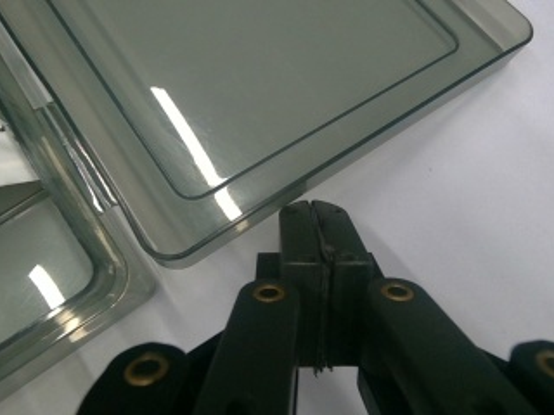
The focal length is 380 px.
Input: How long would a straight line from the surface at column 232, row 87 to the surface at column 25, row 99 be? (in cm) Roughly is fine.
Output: 7cm
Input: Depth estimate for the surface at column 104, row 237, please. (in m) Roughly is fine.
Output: Approximately 0.11m.
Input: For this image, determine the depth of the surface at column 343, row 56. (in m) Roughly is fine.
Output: I'd say 0.13m.
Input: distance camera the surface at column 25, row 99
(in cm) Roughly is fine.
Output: I'd say 12cm.
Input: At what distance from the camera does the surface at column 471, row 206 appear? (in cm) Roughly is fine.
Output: Estimated at 12cm.
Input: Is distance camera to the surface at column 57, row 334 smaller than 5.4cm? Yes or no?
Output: No
